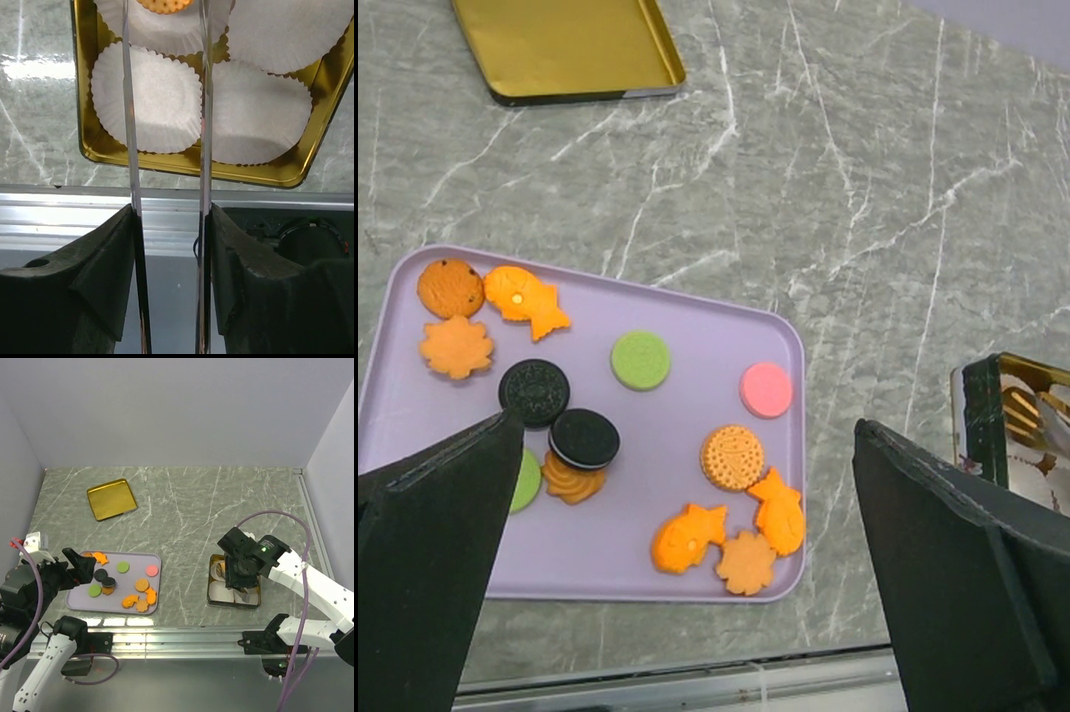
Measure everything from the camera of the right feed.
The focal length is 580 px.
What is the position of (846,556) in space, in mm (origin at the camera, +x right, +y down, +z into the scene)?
(104, 157, 455)

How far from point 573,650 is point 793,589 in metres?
0.163

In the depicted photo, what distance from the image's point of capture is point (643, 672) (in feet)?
1.222

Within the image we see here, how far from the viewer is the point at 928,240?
60.1 centimetres

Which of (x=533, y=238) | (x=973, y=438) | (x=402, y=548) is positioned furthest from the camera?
(x=973, y=438)

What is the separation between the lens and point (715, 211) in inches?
19.81

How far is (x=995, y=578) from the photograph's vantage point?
7.6 cm

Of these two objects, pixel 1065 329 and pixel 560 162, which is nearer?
pixel 560 162

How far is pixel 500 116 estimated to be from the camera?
44.8 cm

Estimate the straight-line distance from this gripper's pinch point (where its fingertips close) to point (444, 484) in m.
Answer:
0.061

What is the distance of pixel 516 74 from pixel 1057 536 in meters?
0.502

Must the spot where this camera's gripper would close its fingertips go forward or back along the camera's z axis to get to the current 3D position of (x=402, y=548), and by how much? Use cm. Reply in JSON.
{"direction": "back", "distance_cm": 5.8}

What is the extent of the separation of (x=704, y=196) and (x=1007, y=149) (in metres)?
0.435

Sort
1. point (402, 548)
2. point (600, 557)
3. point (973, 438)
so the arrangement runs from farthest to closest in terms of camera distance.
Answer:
1. point (973, 438)
2. point (600, 557)
3. point (402, 548)

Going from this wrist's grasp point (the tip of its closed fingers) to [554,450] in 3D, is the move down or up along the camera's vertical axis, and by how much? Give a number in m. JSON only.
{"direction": "down", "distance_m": 0.040}

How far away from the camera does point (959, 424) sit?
532 mm

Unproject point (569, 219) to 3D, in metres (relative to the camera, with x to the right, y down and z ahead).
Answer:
(-0.111, -0.106, 0.446)

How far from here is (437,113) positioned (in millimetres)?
428

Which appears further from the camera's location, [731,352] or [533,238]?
[731,352]

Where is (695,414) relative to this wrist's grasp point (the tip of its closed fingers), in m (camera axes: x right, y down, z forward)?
(-0.007, 0.025, 0.286)

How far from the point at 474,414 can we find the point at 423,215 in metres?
0.147

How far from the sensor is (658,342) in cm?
43.4

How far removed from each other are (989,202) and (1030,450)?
29.2 centimetres

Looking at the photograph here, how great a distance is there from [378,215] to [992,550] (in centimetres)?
42.7

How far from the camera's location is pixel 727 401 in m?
0.449

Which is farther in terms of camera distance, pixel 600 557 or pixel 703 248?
pixel 703 248

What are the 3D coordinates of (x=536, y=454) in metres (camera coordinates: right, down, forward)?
(-0.117, 0.065, 0.380)
